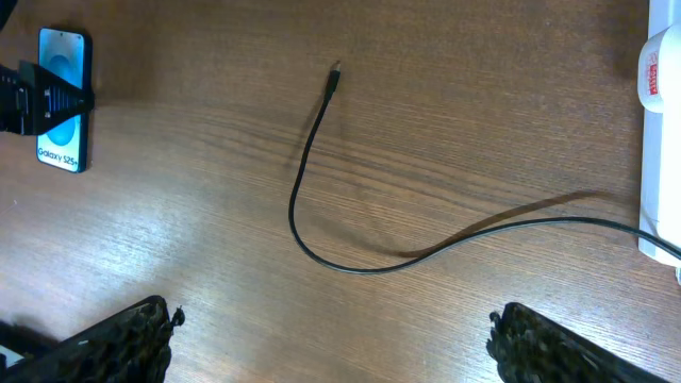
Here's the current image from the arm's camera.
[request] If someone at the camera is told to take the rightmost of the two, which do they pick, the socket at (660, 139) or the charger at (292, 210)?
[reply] The socket.
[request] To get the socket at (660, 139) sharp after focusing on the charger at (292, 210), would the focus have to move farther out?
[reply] No.
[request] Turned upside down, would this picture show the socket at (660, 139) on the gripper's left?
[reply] Yes.
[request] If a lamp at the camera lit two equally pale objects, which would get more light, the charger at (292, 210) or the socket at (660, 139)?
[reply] The socket.
